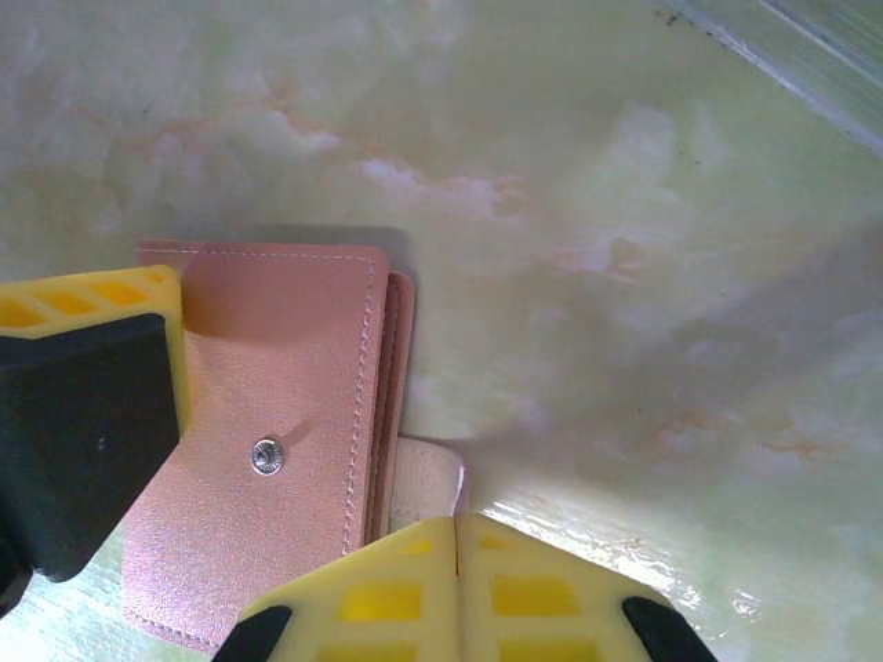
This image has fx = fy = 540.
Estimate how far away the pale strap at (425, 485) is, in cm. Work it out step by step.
Real span ~ 1.9 cm
Edge pixels: (393, 482), (467, 490)
Span in the image = sqrt((467 - 393)**2 + (490 - 482)**2) = 74 px
Distance = focal length * real span / span in the image = 540 * 1.9 / 74 = 13.9 cm
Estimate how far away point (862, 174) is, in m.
0.105
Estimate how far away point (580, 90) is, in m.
0.118
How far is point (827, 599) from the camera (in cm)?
11.3
